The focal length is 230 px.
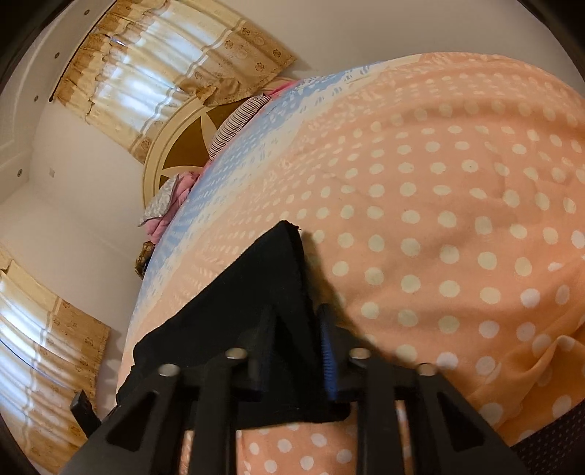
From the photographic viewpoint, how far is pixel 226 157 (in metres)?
0.92

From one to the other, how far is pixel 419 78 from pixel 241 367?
302mm

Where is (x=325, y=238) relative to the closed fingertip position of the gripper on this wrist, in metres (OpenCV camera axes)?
(0.019, -0.044, 0.013)

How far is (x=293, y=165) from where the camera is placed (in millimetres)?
255

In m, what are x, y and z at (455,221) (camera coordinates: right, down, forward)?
(0.079, -0.014, 0.088)

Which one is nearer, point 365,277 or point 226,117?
point 365,277

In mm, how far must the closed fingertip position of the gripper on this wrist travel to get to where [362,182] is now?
95

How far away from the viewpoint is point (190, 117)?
1.40 m

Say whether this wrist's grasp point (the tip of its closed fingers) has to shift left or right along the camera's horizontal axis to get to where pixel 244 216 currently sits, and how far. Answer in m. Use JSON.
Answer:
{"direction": "left", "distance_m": 0.068}

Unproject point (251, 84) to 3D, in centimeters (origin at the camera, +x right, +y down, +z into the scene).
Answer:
(-32.0, -124.5, 132.3)

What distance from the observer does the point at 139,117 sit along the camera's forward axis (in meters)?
1.29

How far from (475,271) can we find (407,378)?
54mm

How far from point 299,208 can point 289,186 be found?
5.2 centimetres

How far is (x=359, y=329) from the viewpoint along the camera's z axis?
0.10 m

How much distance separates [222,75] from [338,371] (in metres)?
1.91

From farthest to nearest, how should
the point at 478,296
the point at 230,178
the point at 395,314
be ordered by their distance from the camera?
the point at 230,178
the point at 395,314
the point at 478,296

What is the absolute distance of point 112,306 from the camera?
1.52 m

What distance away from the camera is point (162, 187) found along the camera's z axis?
140.8 cm

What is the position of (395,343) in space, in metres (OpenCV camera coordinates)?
(0.046, 0.042, 0.089)

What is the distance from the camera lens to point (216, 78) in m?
1.27

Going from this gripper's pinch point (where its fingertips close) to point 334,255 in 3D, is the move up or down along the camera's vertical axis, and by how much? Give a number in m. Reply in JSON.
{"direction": "up", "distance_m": 0.034}

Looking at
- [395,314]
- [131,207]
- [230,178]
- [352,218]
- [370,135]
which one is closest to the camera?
[395,314]

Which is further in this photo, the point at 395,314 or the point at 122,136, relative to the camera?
the point at 122,136

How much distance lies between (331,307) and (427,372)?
60mm

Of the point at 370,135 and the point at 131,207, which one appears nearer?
the point at 370,135

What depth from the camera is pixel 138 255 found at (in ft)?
6.63

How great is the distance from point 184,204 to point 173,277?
3.085ft
